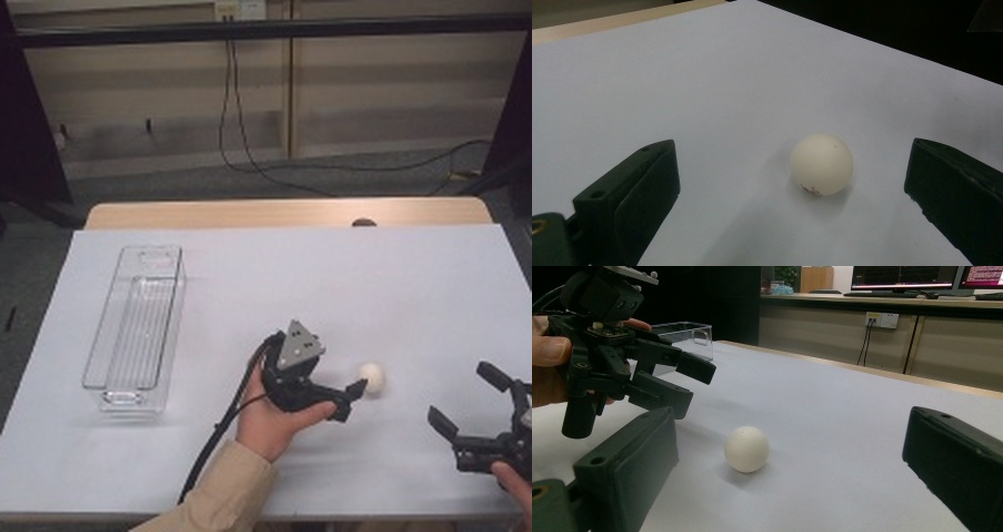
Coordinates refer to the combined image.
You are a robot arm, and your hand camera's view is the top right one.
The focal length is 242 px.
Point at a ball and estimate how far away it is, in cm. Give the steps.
Position in the image: (821, 164)
Endpoints: (791, 168), (852, 161)
Apparent size = √((852 − 791)² + (168 − 161)²) = 61 px
Real size ≈ 3.7 cm
Distance from the camera = focal length × real size / apparent size = 242 × 3.7 / 61 = 14.7 cm
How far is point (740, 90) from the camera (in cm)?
24.4
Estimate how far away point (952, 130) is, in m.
0.23
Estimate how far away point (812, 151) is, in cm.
14.3
